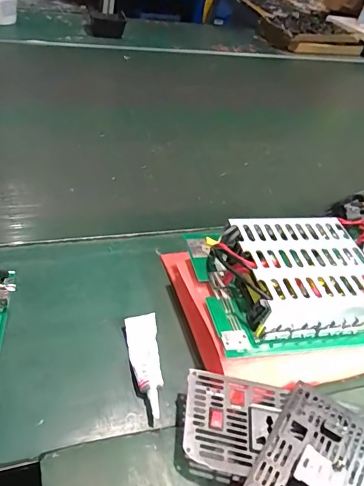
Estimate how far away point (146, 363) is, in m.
0.466
